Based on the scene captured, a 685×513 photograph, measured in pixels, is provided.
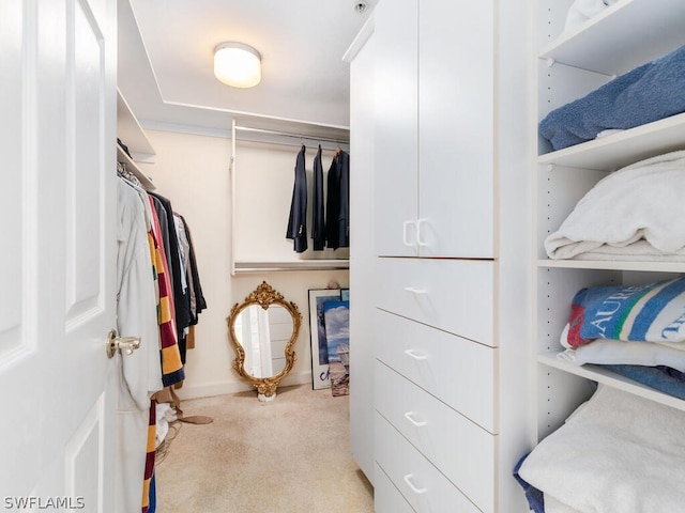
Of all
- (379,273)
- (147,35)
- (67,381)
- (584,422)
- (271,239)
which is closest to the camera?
(67,381)

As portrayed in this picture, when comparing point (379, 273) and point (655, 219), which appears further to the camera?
point (379, 273)

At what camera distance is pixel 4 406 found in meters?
0.41

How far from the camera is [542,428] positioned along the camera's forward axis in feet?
2.92

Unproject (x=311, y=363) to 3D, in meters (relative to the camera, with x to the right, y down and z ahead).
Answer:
(-0.27, 0.95, 3.02)

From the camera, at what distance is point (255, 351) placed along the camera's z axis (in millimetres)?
2895

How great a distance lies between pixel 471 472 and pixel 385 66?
1417 mm

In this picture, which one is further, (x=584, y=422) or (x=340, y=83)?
(x=340, y=83)

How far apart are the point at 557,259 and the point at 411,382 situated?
62 centimetres

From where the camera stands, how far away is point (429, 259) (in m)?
1.08

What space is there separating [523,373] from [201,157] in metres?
2.78

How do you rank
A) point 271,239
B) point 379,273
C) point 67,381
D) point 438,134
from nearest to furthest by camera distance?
point 67,381, point 438,134, point 379,273, point 271,239

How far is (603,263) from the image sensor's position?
0.74m

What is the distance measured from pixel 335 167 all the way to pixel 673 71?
2.33 metres

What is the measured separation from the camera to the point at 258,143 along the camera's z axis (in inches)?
115

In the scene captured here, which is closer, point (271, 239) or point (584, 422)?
point (584, 422)

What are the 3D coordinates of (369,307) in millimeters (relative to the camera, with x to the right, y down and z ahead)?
(136, 253, 1704)

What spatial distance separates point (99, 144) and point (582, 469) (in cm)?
127

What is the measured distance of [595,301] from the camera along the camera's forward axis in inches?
31.8

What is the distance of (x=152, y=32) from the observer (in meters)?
1.91

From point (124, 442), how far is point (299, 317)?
1.80 metres

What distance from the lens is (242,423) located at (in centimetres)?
238

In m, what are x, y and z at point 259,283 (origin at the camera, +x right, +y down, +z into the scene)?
(-0.72, 0.24, 2.98)
